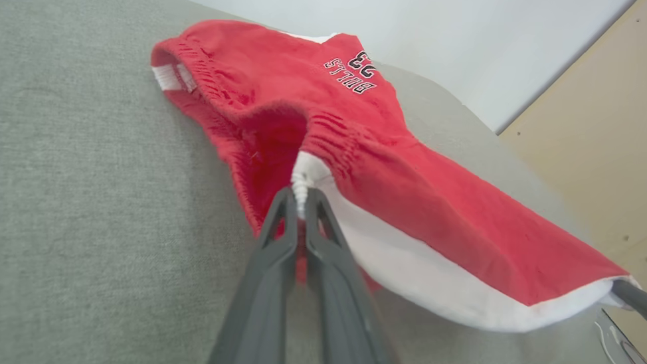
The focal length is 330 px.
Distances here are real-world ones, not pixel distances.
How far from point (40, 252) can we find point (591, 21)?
152.1 centimetres

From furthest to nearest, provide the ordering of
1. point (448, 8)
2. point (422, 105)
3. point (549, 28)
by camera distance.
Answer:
point (549, 28)
point (448, 8)
point (422, 105)

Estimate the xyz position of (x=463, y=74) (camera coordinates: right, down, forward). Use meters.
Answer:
(0.439, -0.340, 1.061)

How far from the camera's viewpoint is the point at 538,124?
1416 millimetres

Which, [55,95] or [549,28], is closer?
[55,95]

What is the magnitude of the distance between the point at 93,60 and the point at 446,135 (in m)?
0.45

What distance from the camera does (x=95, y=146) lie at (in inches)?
6.05

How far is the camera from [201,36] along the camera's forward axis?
0.21m

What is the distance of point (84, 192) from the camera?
138 mm

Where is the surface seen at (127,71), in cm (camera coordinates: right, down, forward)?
(-13.0, -7.4, 19.9)

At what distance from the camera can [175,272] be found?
143 mm

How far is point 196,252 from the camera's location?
0.15 meters

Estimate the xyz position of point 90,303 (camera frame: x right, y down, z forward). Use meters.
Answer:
(-0.091, 0.048, 0.118)

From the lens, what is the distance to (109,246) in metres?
0.13

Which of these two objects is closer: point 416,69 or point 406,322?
point 406,322

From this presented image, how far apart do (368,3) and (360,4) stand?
0.77 inches

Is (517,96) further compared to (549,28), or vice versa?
(517,96)

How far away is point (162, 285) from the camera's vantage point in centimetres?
13.7

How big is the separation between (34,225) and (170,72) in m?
0.12

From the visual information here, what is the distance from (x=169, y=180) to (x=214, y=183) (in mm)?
25

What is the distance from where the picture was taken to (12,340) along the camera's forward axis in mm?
100

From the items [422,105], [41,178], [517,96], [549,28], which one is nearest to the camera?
[41,178]

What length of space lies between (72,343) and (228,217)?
85mm
